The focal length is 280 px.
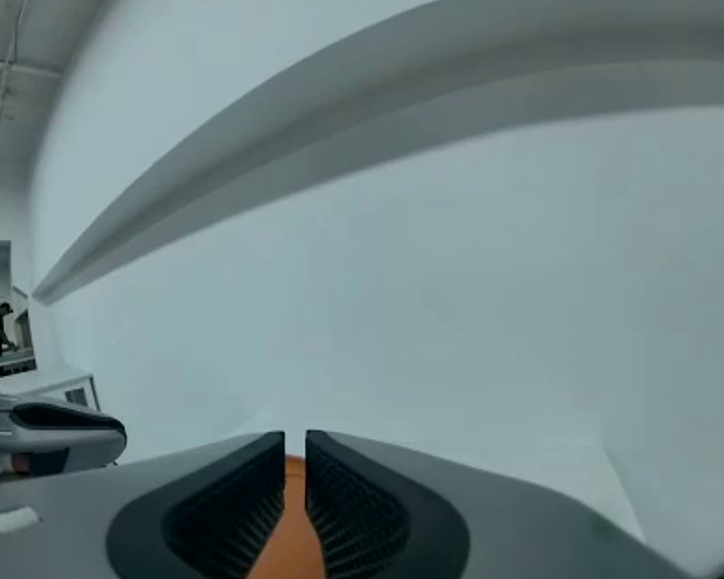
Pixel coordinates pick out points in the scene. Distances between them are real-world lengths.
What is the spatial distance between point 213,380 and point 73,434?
0.692 meters

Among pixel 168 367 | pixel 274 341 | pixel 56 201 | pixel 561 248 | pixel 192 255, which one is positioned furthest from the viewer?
pixel 56 201

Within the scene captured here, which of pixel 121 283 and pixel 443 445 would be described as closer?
pixel 443 445

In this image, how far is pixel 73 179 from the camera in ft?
2.706

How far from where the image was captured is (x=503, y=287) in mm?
459

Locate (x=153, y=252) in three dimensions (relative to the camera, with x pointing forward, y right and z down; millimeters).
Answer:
(822, -735, -141)

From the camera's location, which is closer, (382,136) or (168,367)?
(382,136)

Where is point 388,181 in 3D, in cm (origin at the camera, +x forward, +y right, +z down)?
(51.5, 5.3, -20.1)

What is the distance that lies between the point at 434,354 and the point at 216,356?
0.597 metres

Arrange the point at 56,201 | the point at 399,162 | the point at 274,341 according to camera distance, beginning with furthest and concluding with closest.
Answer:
the point at 56,201, the point at 274,341, the point at 399,162

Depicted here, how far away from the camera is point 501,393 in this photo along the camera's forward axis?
0.468m

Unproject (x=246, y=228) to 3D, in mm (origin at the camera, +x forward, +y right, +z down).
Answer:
(648, -282, -156)

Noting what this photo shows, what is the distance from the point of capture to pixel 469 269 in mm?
476

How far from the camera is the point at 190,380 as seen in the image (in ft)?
2.597

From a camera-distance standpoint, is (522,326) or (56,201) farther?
(56,201)

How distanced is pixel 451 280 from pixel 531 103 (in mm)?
337

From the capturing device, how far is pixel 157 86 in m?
0.527

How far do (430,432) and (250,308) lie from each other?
49.9cm

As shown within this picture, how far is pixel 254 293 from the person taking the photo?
2.145 feet

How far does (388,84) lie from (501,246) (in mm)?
369

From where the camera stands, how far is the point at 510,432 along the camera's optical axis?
463 mm

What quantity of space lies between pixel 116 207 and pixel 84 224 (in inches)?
11.24

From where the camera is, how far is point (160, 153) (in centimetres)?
52.4
